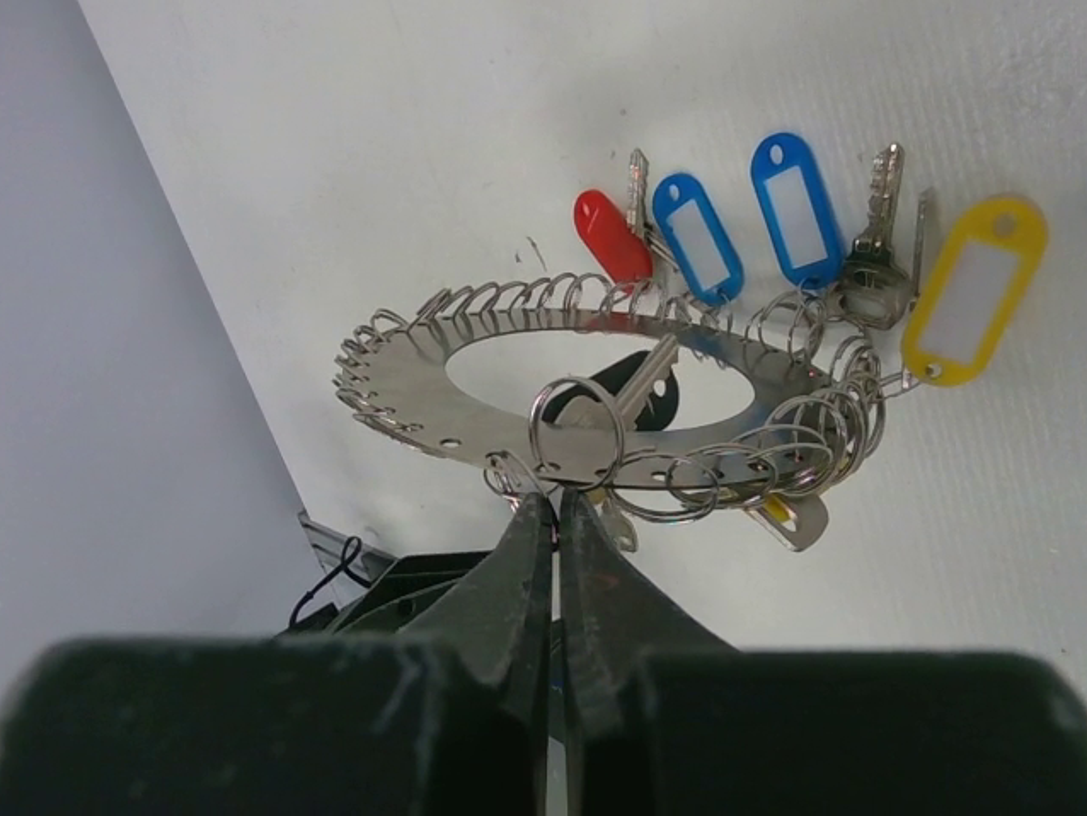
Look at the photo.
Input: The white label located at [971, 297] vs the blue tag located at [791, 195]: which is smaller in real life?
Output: The white label
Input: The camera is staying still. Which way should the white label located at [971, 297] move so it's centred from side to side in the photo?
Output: Left
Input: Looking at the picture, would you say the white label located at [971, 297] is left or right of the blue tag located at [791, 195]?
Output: Right
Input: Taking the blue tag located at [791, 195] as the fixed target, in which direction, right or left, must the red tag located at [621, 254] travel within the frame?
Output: Right
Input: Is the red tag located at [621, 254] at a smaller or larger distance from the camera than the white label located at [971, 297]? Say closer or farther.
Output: Farther
